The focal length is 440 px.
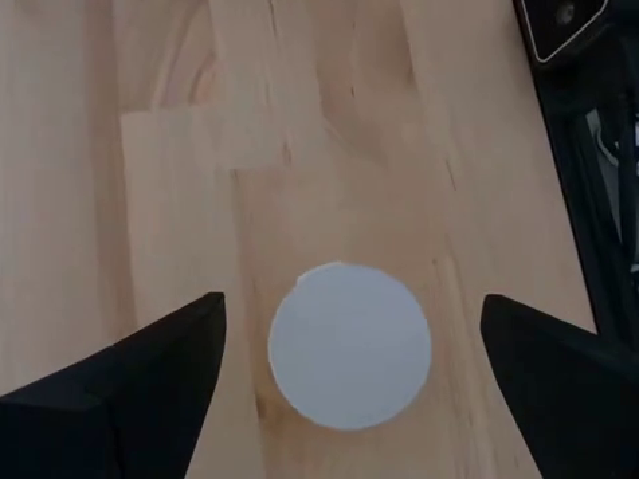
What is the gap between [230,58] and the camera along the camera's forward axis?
20.6 cm

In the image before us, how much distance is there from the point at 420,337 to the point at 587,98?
14.6 cm

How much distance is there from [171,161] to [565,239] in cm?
18.2

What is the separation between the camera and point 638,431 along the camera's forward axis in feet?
0.204

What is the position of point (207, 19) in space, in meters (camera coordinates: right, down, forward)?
(-0.054, -0.106, 0.210)

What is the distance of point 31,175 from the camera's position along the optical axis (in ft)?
0.634

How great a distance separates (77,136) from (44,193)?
3.0 cm

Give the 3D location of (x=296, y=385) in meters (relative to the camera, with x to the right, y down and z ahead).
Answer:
(-0.006, 0.040, 0.118)

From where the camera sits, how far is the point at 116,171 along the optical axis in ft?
0.639

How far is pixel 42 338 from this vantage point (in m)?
0.181

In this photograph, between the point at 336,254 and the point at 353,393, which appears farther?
the point at 336,254

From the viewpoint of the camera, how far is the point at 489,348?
104mm

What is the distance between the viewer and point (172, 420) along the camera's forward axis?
0.075 meters

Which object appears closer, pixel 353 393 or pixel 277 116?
pixel 353 393

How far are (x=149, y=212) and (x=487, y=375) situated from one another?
0.163 metres

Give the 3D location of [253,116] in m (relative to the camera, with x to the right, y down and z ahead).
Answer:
(-0.031, -0.057, 0.201)

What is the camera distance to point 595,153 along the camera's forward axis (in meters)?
0.195

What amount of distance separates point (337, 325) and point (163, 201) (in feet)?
0.365

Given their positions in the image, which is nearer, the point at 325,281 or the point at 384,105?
the point at 325,281

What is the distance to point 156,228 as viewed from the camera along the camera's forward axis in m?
0.191

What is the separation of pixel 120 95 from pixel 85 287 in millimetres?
89
